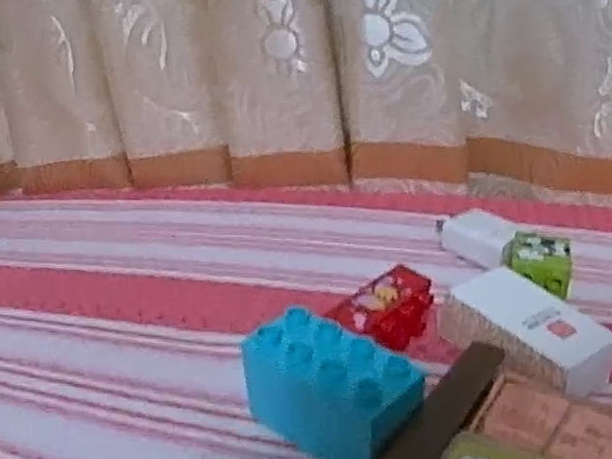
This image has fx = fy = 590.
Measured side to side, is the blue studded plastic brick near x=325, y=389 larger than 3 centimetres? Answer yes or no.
yes
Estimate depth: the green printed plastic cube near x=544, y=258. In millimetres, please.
It's roughly 281 millimetres from the lens.
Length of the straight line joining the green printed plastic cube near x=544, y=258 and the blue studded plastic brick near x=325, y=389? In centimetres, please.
Around 15.2 centimetres, point to point.
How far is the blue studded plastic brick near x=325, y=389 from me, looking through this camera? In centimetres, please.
19.7 centimetres or so.
